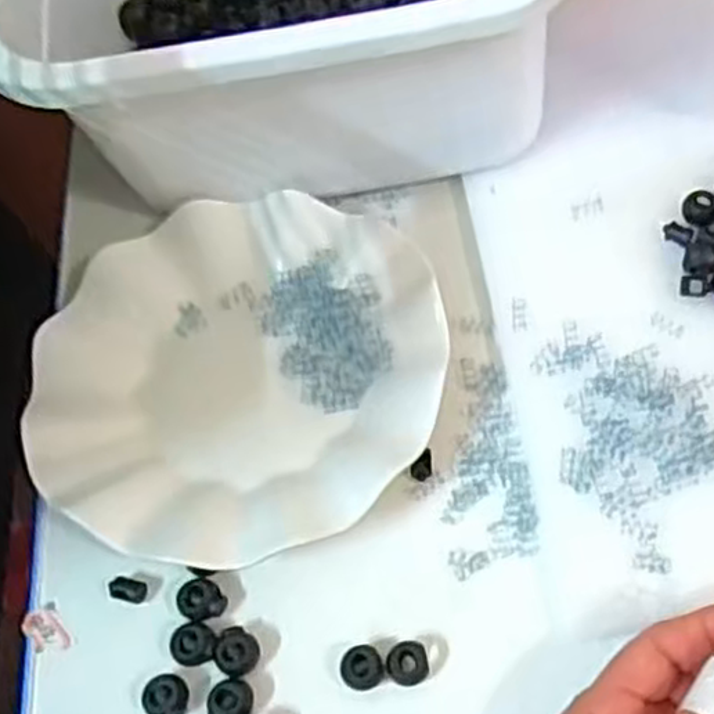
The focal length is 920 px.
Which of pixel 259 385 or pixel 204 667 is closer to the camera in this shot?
pixel 204 667

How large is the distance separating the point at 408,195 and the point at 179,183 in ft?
0.372

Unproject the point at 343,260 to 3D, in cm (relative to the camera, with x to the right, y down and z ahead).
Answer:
(-0.4, -4.5, 45.2)

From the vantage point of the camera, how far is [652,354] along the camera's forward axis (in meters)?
0.406

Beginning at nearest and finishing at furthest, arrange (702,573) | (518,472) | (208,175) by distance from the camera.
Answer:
(702,573) < (518,472) < (208,175)

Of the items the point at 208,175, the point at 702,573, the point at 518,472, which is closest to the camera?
the point at 702,573

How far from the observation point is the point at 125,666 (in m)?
0.391

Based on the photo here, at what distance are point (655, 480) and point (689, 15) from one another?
262 mm

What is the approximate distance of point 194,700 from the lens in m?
0.383

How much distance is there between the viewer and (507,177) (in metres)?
0.473

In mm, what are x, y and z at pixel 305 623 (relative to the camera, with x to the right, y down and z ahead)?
(-21, 113, 390)

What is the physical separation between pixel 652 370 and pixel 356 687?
189mm

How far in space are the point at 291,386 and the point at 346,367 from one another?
2.7 cm

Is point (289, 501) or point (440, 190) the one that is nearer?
point (289, 501)

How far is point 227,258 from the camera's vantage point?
471mm

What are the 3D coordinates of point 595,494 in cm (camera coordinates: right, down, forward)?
(10.3, 5.9, 38.2)

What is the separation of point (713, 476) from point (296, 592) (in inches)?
7.35

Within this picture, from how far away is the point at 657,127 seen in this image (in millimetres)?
463

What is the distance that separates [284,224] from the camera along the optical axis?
467 millimetres

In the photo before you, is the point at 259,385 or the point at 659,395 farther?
the point at 259,385

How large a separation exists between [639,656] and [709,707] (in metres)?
0.035

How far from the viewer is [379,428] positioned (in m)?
0.408

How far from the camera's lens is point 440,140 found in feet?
1.503
